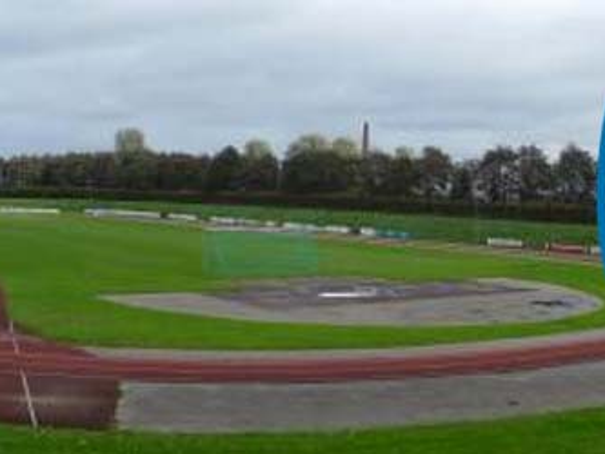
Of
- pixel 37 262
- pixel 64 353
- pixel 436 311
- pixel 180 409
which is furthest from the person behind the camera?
pixel 37 262

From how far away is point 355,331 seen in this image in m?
46.6

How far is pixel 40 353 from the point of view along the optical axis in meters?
39.1

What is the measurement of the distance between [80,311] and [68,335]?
273 inches

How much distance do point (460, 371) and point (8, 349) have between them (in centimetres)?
1301

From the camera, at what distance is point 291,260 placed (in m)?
78.5

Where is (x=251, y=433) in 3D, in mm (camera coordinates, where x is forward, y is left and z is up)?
(28965, 1087, -4373)

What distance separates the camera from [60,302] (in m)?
52.8

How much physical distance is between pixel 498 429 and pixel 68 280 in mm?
37355

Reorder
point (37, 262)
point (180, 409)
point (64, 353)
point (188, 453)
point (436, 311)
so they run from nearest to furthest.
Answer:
1. point (188, 453)
2. point (180, 409)
3. point (64, 353)
4. point (436, 311)
5. point (37, 262)

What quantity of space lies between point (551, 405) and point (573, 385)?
3.44 metres

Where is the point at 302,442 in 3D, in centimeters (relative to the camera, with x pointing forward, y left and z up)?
(2798, 2, -438)

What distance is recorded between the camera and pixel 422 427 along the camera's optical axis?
30.1 metres

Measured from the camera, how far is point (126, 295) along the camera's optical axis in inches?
2242

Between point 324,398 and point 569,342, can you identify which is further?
point 569,342

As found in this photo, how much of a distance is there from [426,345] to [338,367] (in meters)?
5.80

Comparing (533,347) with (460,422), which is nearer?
(460,422)

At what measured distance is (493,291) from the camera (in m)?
64.2

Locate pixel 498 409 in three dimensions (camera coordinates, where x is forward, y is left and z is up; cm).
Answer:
(3302, -449, -427)

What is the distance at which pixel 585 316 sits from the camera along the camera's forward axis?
177 ft

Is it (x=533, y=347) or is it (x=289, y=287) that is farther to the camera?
(x=289, y=287)

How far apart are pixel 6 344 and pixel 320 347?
967cm

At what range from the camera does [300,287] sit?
6243 centimetres
